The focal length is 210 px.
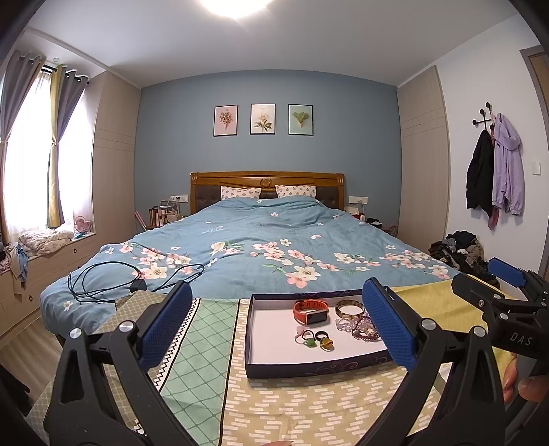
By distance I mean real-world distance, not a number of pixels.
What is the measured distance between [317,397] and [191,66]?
2.939 meters

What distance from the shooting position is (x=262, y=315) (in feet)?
1.208

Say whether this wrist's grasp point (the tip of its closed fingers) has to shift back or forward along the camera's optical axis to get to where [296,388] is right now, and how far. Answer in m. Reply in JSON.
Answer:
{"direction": "forward", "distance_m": 0.074}

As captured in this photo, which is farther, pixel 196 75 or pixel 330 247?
pixel 196 75

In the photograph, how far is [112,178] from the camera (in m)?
1.931

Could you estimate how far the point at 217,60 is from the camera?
188.1cm

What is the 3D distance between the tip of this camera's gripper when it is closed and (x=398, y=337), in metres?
0.082

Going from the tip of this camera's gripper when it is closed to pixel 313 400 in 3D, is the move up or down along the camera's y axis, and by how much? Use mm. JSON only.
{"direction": "down", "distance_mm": 181}

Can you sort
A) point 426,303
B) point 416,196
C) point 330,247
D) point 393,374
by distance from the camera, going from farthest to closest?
point 416,196
point 330,247
point 426,303
point 393,374

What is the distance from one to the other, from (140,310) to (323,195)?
2192 millimetres

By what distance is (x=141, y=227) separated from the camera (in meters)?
2.476

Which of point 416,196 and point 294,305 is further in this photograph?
point 416,196

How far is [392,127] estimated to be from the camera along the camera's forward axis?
231.4 cm

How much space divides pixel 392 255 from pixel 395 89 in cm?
262.8

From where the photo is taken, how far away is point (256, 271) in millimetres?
670

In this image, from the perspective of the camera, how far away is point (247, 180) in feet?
7.670

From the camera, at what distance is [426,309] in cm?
34.1

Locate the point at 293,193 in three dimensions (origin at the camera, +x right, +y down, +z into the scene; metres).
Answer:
(0.169, -0.287, 2.199)

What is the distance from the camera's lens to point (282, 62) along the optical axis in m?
2.008

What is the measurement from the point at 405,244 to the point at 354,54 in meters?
2.050

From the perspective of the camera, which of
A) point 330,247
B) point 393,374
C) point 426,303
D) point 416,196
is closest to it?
point 393,374

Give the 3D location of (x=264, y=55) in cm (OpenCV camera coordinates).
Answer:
(-13.9, -187.2, 184.6)

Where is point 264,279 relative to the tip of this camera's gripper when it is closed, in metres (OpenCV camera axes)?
(-0.038, 0.143, 0.497)

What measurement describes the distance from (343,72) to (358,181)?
1.465m

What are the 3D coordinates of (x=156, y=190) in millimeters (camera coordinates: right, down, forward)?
(-1581, -400, 2430)

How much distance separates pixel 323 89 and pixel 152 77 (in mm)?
2262

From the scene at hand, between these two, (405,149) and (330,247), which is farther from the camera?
(405,149)
